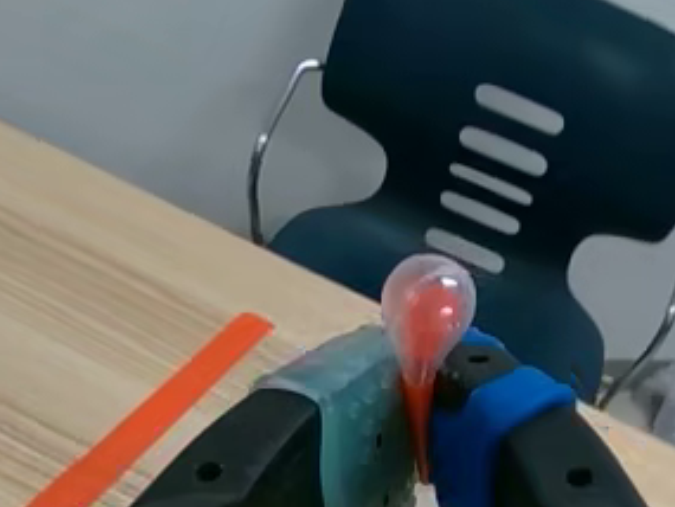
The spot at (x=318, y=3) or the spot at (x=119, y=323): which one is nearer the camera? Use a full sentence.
For the spot at (x=318, y=3) versus the spot at (x=119, y=323), closer to the camera is the spot at (x=119, y=323).

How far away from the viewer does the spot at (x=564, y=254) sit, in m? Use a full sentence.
From the look of it, the spot at (x=564, y=254) is 1.167m from the camera.

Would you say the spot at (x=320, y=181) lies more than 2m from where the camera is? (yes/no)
no

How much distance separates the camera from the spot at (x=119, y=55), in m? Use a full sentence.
Looking through the camera, the spot at (x=119, y=55) is about 1.164m away.

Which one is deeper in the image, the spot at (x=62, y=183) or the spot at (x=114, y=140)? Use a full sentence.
Seen from the camera, of the spot at (x=114, y=140) and the spot at (x=62, y=183) the further one is the spot at (x=114, y=140).

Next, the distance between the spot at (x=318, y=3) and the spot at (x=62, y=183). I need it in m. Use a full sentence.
Measured in 3D, the distance from the spot at (x=318, y=3) to the spot at (x=62, y=183) is 0.629m.

